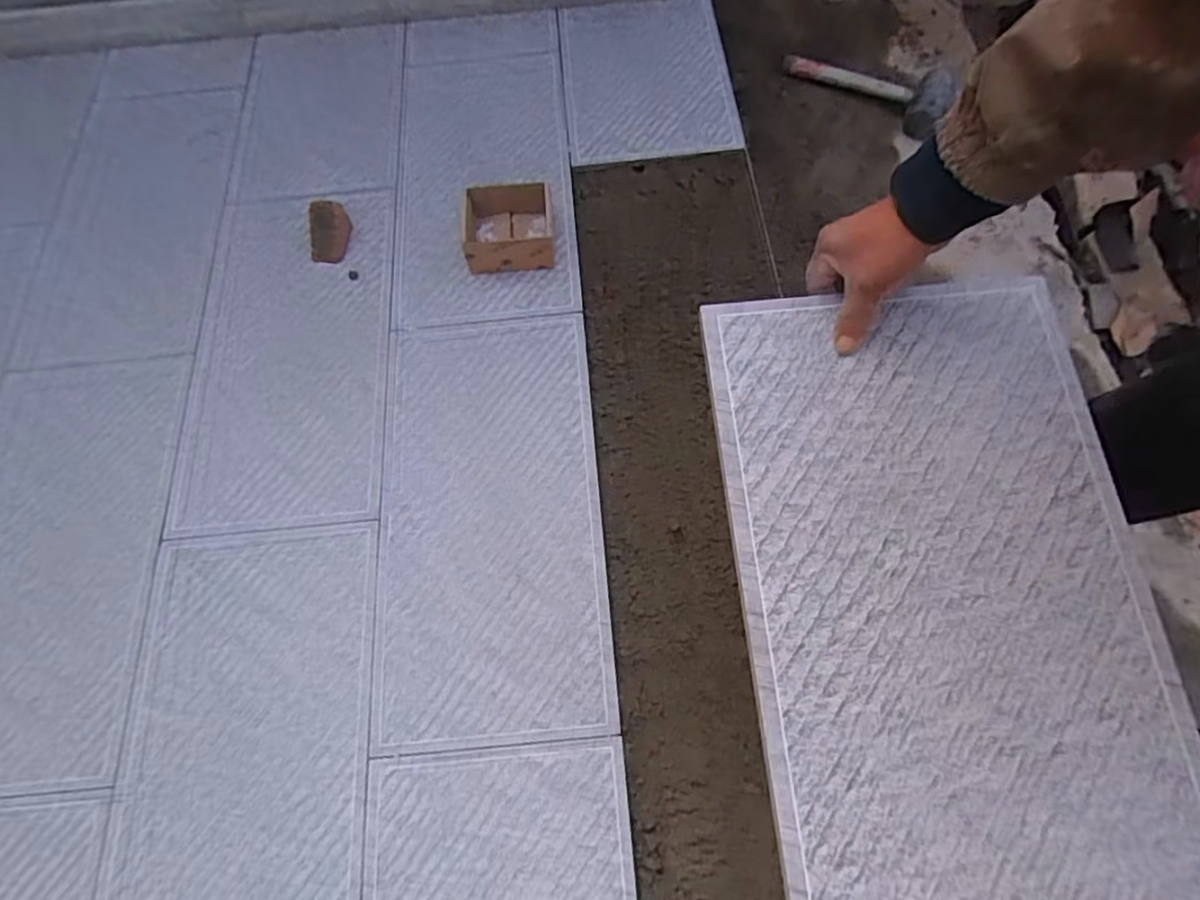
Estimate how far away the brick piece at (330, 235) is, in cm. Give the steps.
Edge pixels: (330, 200), (330, 264)
True size ≈ 10.6 cm
Size in pixels = 264 - 200 = 64 px
Focal length ≈ 660 px
Depth = focal length · true size / size in pixels = 660 · 10.6 / 64 = 109.3 cm
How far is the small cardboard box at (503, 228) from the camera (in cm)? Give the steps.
Edge pixels: (462, 230), (553, 231)
True size ≈ 14.8 cm
Size in pixels = √((553 - 462)² + (231 - 230)²) = 91 px
Depth = focal length · true size / size in pixels = 660 · 14.8 / 91 = 107.3 cm
